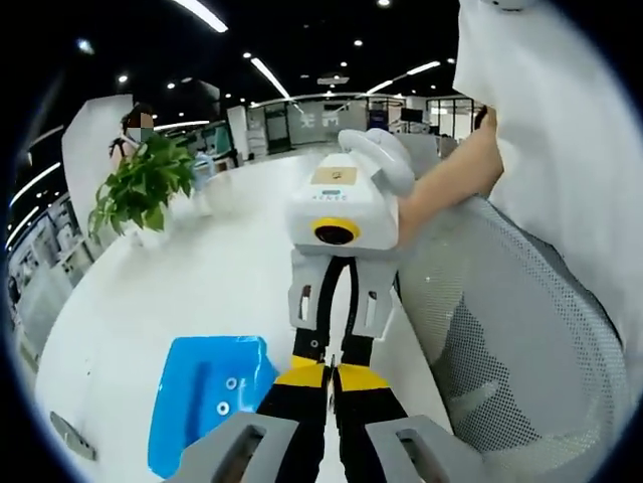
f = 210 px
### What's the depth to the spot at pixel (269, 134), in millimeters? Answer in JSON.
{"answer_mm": 4545}

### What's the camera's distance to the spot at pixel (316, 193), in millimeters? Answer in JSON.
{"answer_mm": 106}

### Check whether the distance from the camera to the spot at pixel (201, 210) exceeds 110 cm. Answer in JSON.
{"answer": false}

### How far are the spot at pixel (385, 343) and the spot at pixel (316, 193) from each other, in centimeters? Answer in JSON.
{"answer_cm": 20.0}

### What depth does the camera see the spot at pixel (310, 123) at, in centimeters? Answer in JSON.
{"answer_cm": 452.7}

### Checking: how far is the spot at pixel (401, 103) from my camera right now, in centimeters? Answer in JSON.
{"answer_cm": 423.0}

